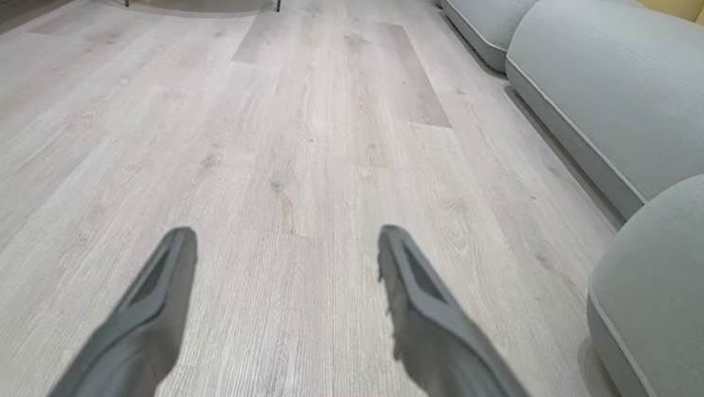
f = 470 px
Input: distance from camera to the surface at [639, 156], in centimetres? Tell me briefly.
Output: Estimated at 104.9 centimetres.
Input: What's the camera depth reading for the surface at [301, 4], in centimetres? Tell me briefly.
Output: It's 251.7 centimetres away.
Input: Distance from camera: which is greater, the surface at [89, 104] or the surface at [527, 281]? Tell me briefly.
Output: The surface at [89, 104], I'd say.
